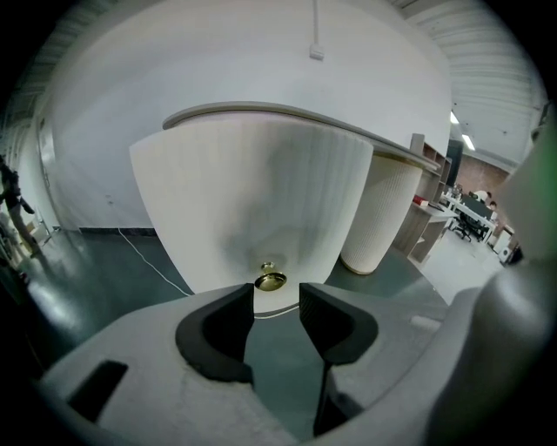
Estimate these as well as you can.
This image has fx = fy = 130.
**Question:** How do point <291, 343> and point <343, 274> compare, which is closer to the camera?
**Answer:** Point <291, 343>

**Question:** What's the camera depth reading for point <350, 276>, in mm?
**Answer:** 757 mm

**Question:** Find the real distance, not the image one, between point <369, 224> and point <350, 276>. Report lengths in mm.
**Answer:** 365 mm

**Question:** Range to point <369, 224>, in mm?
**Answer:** 636 mm

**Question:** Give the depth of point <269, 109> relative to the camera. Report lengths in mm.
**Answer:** 186 mm

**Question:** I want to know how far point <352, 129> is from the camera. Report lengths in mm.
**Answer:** 262 mm

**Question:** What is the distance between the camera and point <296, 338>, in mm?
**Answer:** 478 mm

